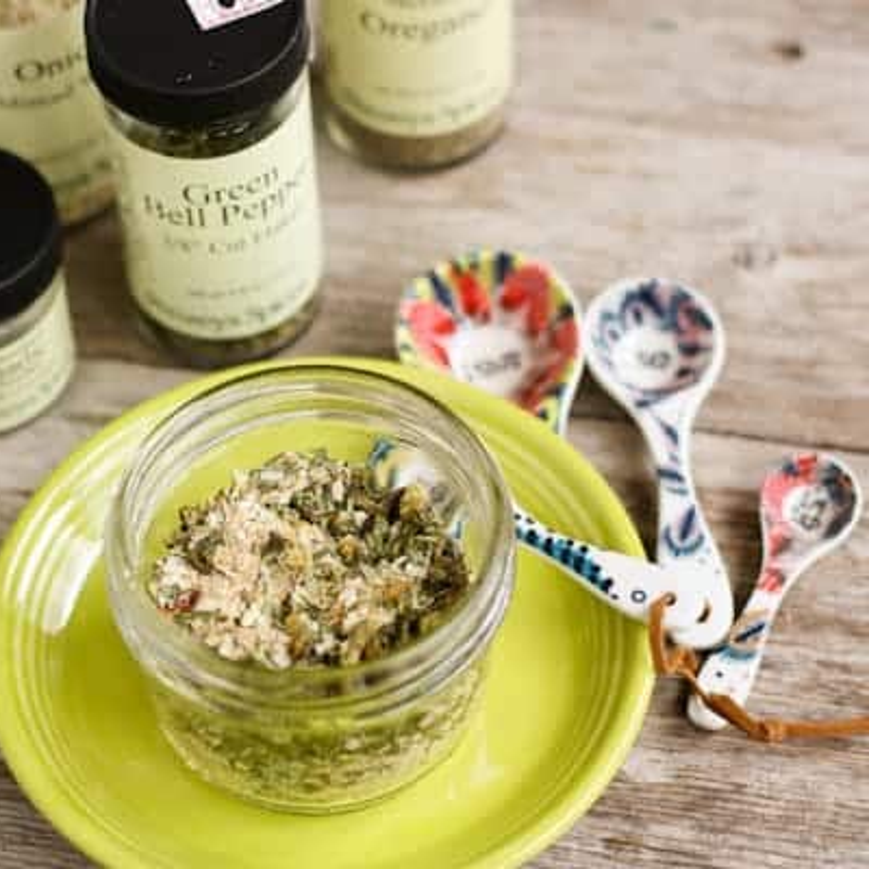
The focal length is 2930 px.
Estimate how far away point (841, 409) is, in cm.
73.5
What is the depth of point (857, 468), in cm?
72.2
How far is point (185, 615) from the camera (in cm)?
64.3
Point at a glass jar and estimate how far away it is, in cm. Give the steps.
Pixel: (311, 704)
Endpoints: (298, 366), (320, 809)
Size in pixels = √((320 − 298)² + (809 − 366)²) = 444 px
Actual size ≈ 9.8 cm
Depth = focal length × actual size ÷ size in pixels = 2930 × 9.8 ÷ 444 = 64.7 cm
